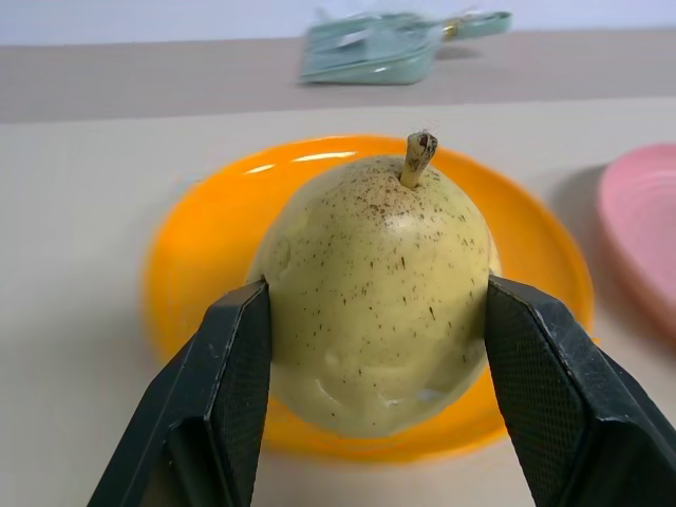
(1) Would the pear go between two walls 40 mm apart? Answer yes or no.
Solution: no
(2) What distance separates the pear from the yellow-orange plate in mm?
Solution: 144
